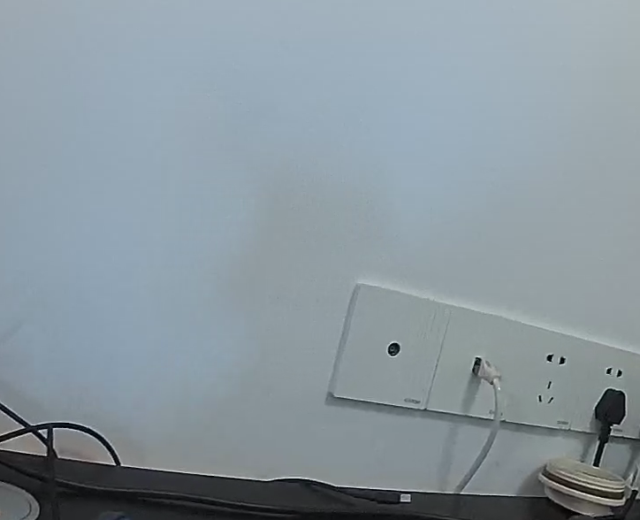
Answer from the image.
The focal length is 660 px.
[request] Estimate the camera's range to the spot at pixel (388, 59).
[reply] About 504 mm
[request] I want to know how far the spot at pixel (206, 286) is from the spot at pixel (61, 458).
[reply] About 159 mm
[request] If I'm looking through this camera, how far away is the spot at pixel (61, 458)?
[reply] About 419 mm
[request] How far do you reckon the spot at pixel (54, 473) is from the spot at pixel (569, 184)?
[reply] About 489 mm
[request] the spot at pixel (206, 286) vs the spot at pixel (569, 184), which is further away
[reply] The spot at pixel (569, 184)
